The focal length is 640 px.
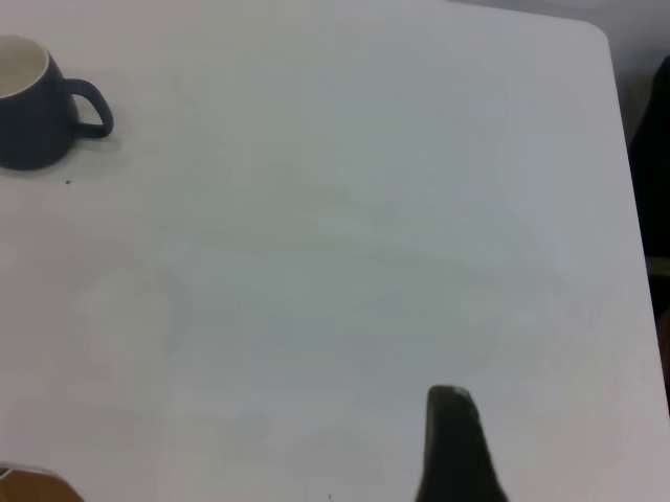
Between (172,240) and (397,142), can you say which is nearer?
(172,240)

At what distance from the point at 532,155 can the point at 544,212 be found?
0.217 feet

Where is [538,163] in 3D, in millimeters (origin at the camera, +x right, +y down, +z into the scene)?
(198, -88, 605)

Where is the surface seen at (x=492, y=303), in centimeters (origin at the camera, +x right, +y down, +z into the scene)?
(13.4, 3.9, 52.6)

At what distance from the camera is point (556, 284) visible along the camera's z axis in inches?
21.23

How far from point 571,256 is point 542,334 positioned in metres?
0.083

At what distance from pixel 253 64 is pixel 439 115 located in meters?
0.194

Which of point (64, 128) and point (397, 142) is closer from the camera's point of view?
point (64, 128)

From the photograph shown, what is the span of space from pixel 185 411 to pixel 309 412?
0.090m

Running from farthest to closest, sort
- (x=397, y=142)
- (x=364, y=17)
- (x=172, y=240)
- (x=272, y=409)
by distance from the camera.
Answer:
(x=364, y=17), (x=397, y=142), (x=172, y=240), (x=272, y=409)

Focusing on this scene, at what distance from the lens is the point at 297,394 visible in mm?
476

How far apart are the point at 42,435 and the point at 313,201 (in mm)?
281

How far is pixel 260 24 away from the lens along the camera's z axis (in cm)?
67.7

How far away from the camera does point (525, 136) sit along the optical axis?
0.622 m

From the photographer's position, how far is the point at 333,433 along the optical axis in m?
0.463

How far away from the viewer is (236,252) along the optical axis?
0.535m

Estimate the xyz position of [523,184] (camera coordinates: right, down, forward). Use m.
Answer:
(0.180, -0.067, 0.592)

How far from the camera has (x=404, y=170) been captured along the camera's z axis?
591 mm

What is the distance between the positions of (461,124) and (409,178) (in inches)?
3.42

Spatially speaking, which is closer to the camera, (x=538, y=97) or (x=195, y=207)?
(x=195, y=207)

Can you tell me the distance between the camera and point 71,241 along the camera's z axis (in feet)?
1.738

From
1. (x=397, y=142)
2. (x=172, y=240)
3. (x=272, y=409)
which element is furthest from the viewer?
(x=397, y=142)

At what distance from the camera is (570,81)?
664 millimetres
